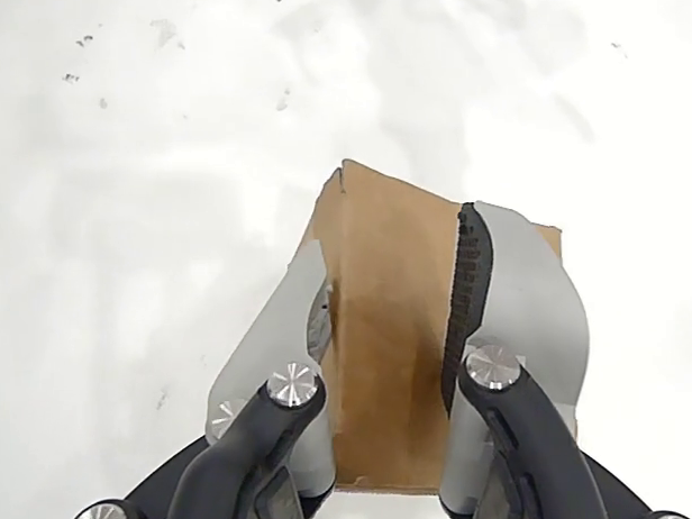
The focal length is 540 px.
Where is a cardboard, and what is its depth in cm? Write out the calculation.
Pixel: (389, 238)
Edges: (365, 489), (383, 176)
Apparent size = sqrt((383 - 365)^2 + (489 - 176)^2) = 314 px
True size ≈ 7.1 cm
Distance = focal length * true size / apparent size = 540 * 7.1 / 314 = 12.2 cm
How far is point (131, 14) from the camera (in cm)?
25.2
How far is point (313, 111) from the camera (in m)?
0.260
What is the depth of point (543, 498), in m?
0.068
